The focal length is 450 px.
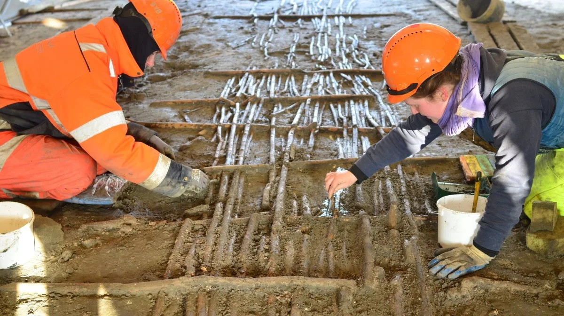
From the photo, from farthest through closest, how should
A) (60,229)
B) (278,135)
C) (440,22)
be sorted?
(440,22), (278,135), (60,229)

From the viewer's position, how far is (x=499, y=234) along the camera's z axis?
2.25 metres

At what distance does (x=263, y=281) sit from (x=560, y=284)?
164cm

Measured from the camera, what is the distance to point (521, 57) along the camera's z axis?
2387mm

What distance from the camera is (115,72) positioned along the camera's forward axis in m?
3.08

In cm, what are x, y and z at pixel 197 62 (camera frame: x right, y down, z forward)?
(-120, -135, 638)

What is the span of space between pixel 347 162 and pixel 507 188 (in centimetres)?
164

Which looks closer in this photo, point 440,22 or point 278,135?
point 278,135

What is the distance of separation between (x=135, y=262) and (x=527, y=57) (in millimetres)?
2546

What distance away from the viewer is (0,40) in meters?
7.82

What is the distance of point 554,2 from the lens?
8.20m

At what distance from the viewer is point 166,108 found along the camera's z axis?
510 centimetres

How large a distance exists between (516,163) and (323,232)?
4.06 ft

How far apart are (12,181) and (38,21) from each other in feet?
22.4

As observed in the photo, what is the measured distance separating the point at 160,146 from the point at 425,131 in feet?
7.21

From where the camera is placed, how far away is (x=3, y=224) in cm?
294

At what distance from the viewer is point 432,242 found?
277 cm

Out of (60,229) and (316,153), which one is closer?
(60,229)

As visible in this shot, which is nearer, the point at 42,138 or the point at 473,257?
the point at 473,257

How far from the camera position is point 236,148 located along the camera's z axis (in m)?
4.17

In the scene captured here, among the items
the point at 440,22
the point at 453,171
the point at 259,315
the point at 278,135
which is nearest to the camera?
the point at 259,315

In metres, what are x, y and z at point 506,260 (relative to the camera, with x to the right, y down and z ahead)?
(1.31, 0.60, 2.61)

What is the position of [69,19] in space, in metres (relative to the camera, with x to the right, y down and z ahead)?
(-4.12, -2.68, 8.70)
